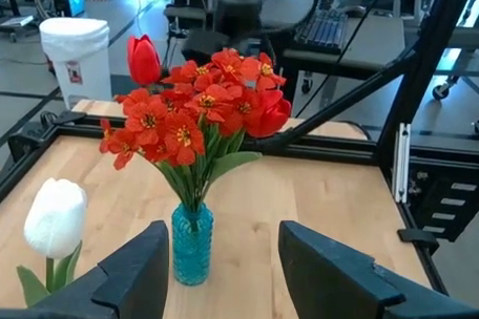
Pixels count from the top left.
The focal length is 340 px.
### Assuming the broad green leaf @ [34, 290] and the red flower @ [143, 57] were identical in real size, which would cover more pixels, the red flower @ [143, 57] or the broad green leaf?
the broad green leaf

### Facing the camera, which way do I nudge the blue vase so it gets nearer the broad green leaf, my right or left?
right

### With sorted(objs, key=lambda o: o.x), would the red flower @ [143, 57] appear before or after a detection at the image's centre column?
before

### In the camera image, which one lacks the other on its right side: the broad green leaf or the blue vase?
the blue vase

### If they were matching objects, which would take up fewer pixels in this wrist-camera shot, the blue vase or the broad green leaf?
the blue vase

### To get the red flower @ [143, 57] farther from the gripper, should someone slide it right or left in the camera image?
left

